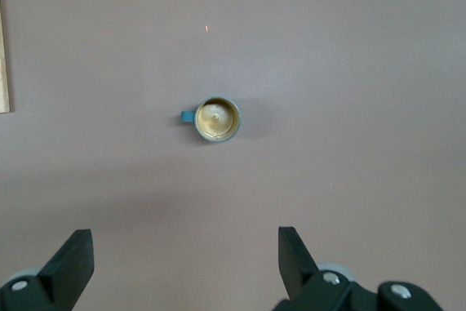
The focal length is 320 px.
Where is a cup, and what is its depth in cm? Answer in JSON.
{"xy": [216, 119], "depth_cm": 63.8}
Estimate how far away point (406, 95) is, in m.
0.658
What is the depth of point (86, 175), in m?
0.647
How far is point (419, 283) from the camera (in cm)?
66.7
